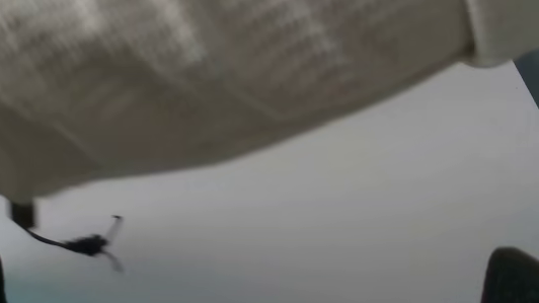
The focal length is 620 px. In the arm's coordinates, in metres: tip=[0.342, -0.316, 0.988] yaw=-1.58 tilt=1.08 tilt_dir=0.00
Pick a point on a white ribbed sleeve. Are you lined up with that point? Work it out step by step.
White ribbed sleeve: pixel (226, 18)
Where the gripper would land if lowered vertically: below the image
Gap right in the image ≈ 0.001 m
Gap up in the image ≈ 0.079 m
Image right, in the arm's axes = (cos(yaw), sin(yaw)) = (cos(-1.58), sin(-1.58)) = (-0.009, -1.000)
Image up, in the arm's axes = (-sin(yaw), cos(yaw)) = (1.000, -0.009)
Move = gap right × image right + gap up × image up = 0.001 × (-0.009, -1.000) + 0.079 × (1.000, -0.009) = (0.079, -0.002) m
Target = tip + move = (0.342, -0.316) + (0.079, -0.002) = (0.421, -0.318) m
Distance to move = √(0.079² + (-0.002)²) = 0.079 m
Lined up (within 0.02 m)? 0.079 ≥ 0.02, so no
